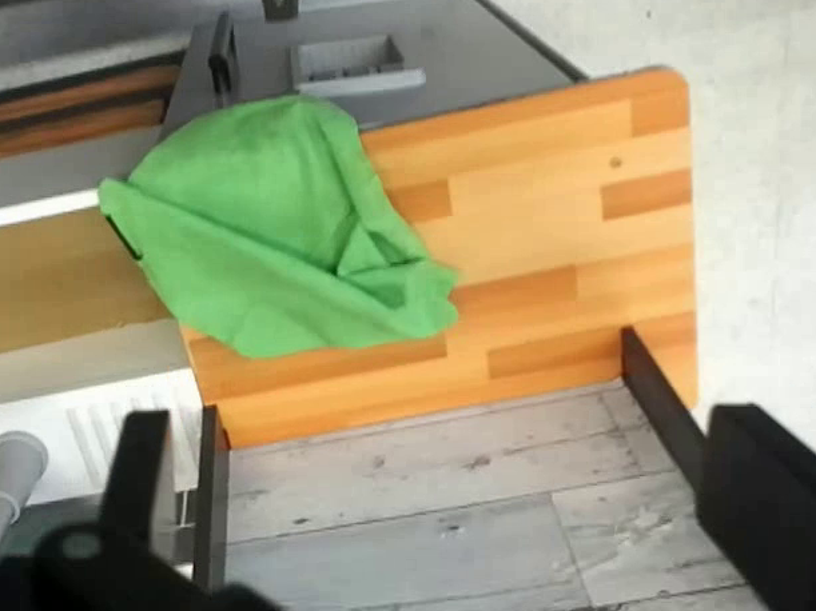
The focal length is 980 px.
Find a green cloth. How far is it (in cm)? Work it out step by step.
Location: (279, 251)
Edge pixels: (198, 119), (346, 346)
Size in pixels = sqrt((346 - 198)^2 + (346 - 119)^2) = 271 px
True size: about 20.1 cm
Distance = focal length * true size / size in pixels = 980 * 20.1 / 271 = 72.7 cm
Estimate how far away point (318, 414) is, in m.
0.785
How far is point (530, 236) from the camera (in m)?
0.718
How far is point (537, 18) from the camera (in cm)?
119.8
